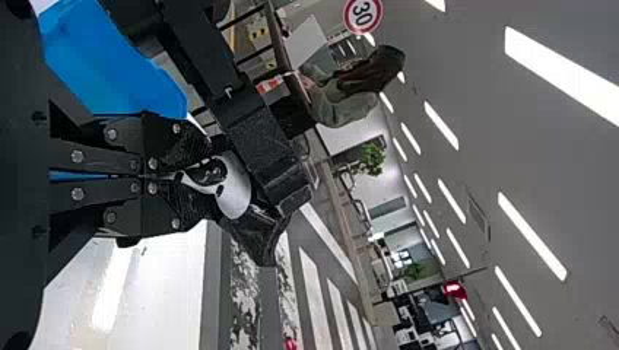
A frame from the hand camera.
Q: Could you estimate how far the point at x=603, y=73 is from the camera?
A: It's 80.2 in away.
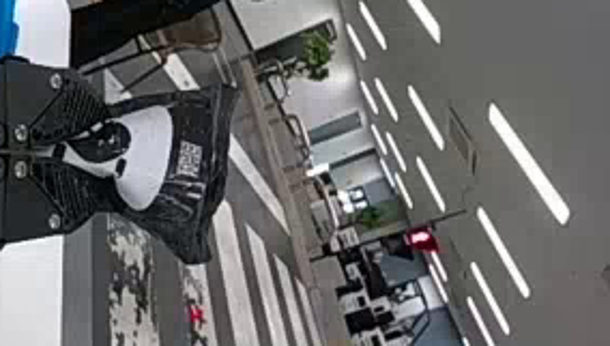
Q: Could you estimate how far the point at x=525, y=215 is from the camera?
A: It's 187.0 in away.
